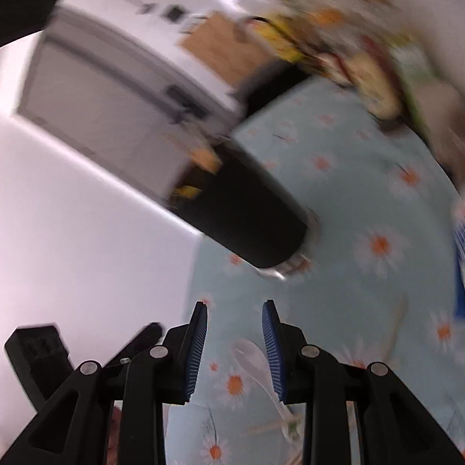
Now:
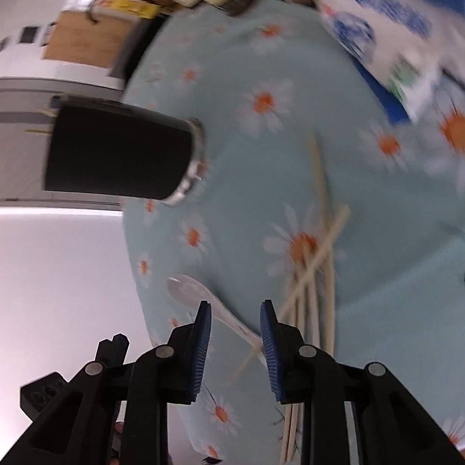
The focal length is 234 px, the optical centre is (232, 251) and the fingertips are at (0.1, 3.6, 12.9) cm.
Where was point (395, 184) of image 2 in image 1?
[433, 358]
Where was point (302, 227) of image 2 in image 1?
[362, 357]
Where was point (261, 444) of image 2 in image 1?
out of view
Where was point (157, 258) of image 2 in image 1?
[222, 307]
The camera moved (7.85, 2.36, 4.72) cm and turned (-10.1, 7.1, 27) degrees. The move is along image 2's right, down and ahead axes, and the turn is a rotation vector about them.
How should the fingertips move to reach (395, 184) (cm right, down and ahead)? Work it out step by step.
In image 1: (433, 358)
Lens distortion: too large to triangulate
Depth: about 11.2 cm
Right of the camera: about 9.9 cm
Down from the camera: about -4.0 cm
Offset = (right, down, depth) - fingertips = (9.9, -4.0, 11.2) - (0.1, 3.6, 12.9) = (9.8, -7.6, -1.7) cm
Between the fingers? no
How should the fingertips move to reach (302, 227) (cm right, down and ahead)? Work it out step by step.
In image 1: (362, 357)
Lens distortion: too large to triangulate
Depth: about 16.3 cm
Right of the camera = (x - centre x) * depth / focal length = (302 - 232) * 16.3 / 234 = 4.9 cm
Down from the camera = (y - centre y) * depth / focal length = (227 - 251) * 16.3 / 234 = -1.7 cm
Offset = (right, down, depth) - fingertips = (4.9, -1.7, 16.3) - (0.1, 3.6, 12.9) = (4.8, -5.3, 3.4) cm
Between the fingers? no
